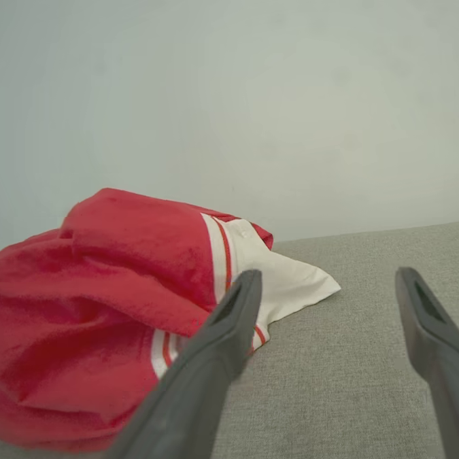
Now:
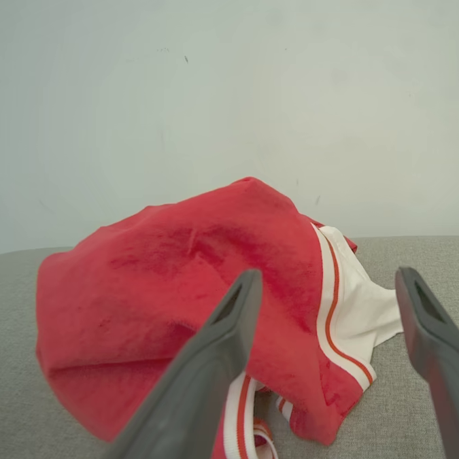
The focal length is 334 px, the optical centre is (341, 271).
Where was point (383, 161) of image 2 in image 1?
[317, 160]
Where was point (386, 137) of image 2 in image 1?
[317, 136]
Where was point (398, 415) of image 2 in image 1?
[316, 421]
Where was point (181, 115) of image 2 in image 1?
[99, 126]
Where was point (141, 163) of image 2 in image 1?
[62, 180]
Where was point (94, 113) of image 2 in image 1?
[5, 131]
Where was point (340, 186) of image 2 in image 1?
[277, 189]
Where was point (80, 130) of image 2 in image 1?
out of view
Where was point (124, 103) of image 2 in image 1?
[36, 117]
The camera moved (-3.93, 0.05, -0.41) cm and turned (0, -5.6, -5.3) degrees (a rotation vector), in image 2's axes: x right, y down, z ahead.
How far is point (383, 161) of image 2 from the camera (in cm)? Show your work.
Match in image 1: (317, 160)
Lens distortion: small
Without the rotation = (317, 160) rotated by (0, 5.6, 5.3) degrees = (360, 160)
Parallax in x = 360 − 383 = -23 px
Pixels from centre = 360 − 341 = 19 px
Depth = (focal length × move right − pixels from centre × move ahead) ÷ parallax = (334 × (-3.93) − 19 × (-0.41)) ÷ (-23) = (-1312.62 − (-7.79)) ÷ (-23) = -1304.83 ÷ (-23) = 56.7 cm
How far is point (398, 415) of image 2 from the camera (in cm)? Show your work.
Match in image 1: (316, 421)
Lens distortion: small
Without the rotation = (316, 421) rotated by (0, 5.6, 5.3) degrees = (335, 419)
Parallax in x = 335 − 398 = -63 px
Pixels from centre = 335 − 341 = -6 px
Depth = (focal length × move right − pixels from centre × move ahead) ÷ parallax = (334 × (-3.93) − (-6) × (-0.41)) ÷ (-63) = (-1312.62 − 2.46) ÷ (-63) = -1315.08 ÷ (-63) = 20.9 cm
